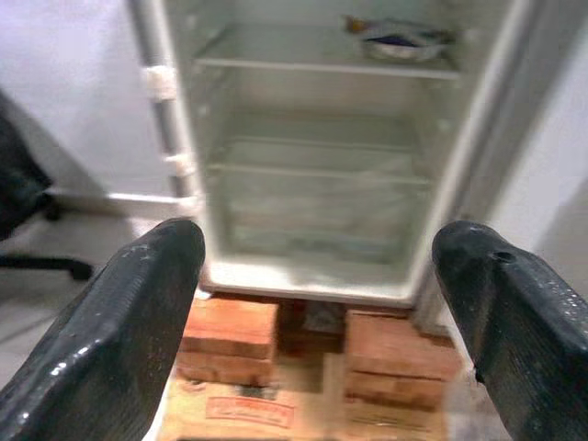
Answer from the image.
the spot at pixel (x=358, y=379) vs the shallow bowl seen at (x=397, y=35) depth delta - 20.2 centimeters
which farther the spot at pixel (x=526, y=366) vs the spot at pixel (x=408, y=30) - The spot at pixel (x=408, y=30)
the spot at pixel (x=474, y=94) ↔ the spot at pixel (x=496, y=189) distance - 12.8 centimeters
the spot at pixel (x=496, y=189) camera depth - 47.6 centimeters
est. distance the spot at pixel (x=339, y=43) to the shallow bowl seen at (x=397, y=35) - 8.8 centimeters
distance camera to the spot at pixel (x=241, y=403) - 77.8 centimeters
